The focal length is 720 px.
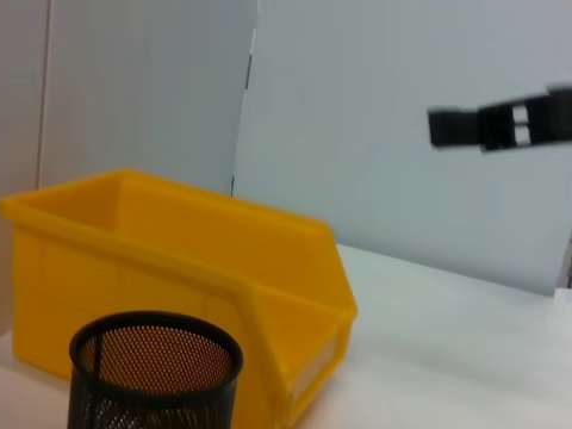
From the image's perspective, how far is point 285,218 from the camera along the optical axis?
53.8cm

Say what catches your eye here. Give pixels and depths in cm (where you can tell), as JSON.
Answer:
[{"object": "yellow trash can", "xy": [175, 273], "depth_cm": 42.8}, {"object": "black mesh pen holder", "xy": [156, 392]}]

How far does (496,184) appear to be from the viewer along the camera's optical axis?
2.704 feet

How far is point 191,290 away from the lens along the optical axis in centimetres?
42.9

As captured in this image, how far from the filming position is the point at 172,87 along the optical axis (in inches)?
27.73

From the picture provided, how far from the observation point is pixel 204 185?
2.762ft

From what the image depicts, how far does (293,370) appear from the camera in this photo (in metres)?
0.439

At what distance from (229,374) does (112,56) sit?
335 mm

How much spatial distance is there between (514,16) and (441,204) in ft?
0.714

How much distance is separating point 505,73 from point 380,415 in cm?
43.4

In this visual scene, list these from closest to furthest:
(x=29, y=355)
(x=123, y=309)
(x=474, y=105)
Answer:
(x=123, y=309) < (x=29, y=355) < (x=474, y=105)

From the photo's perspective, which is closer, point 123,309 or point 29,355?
point 123,309

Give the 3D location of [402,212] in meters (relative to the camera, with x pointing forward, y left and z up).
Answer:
(0.864, -0.137, 0.002)

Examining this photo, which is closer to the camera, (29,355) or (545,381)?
(29,355)

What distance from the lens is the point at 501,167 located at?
81.9 cm

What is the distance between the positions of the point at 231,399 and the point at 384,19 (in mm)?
584

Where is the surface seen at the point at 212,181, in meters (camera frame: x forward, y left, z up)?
(0.862, 0.088, 0.039)

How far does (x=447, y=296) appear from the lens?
2.530 ft
